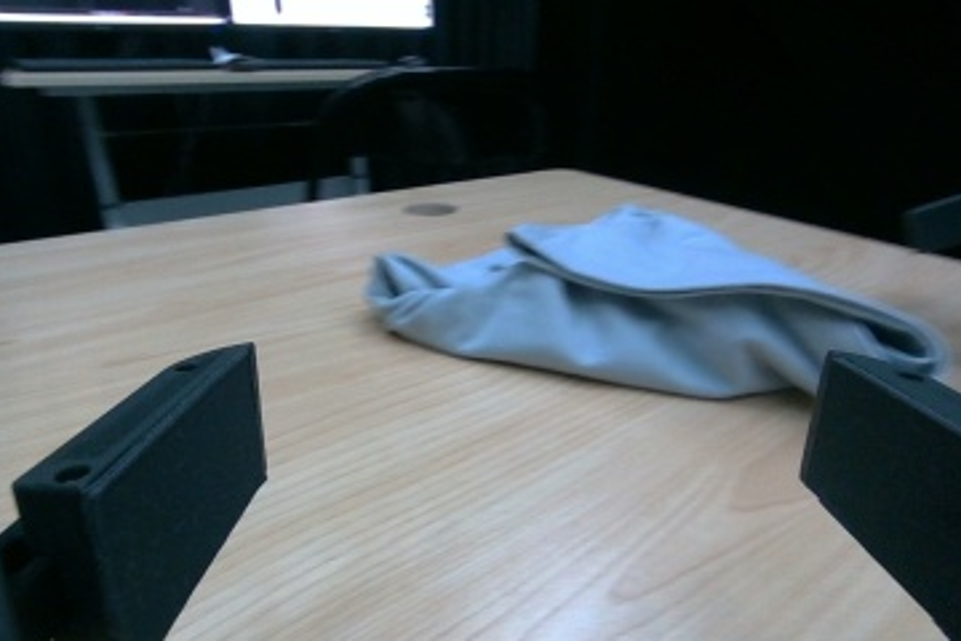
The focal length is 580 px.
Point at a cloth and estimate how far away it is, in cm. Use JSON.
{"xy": [652, 303], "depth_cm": 26.0}
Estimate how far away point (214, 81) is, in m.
1.238
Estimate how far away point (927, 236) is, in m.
0.302
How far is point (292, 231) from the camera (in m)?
0.471
